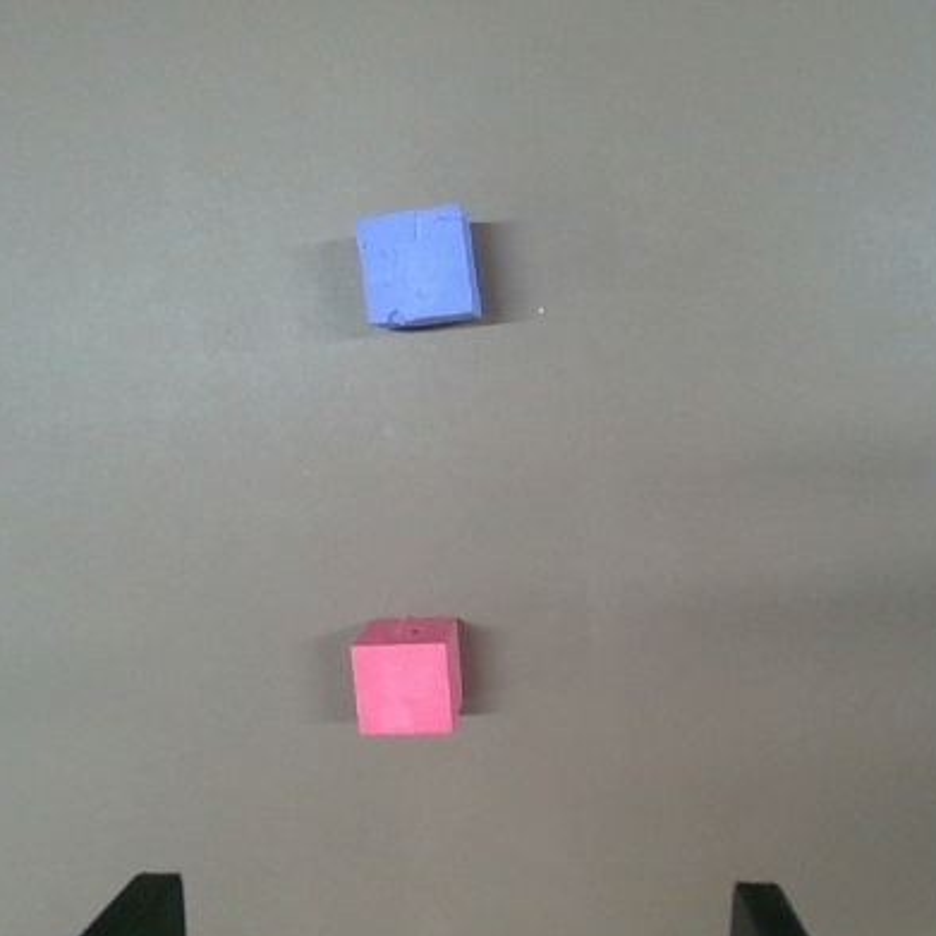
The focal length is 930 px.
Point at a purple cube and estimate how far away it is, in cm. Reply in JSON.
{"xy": [415, 266], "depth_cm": 52.3}
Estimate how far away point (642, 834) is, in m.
0.656
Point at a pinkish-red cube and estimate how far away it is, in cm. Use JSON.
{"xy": [408, 676], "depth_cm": 57.6}
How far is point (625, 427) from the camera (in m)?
0.595
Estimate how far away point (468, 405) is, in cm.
59.6
